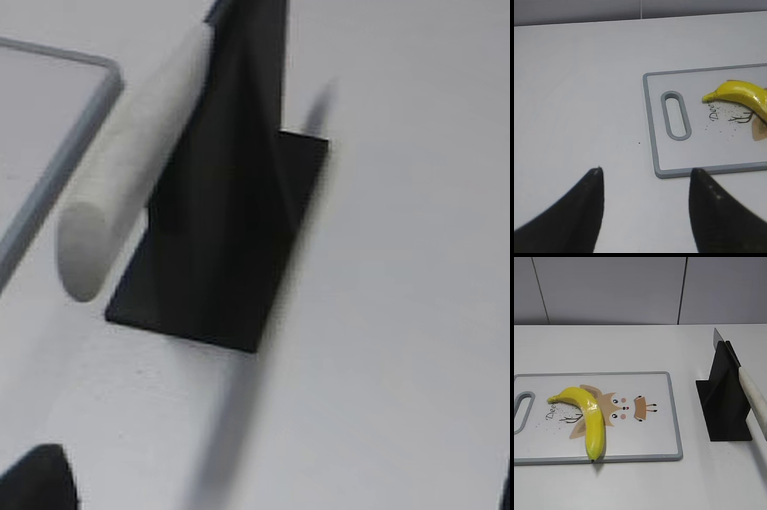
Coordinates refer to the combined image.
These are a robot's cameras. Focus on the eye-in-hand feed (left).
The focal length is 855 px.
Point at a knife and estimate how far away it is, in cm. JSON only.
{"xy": [130, 154], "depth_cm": 28.3}
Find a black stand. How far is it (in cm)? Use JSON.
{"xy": [240, 172], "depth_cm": 41.5}
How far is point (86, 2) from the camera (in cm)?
57.1
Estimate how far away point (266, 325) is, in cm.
42.7
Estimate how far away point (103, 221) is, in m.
0.267
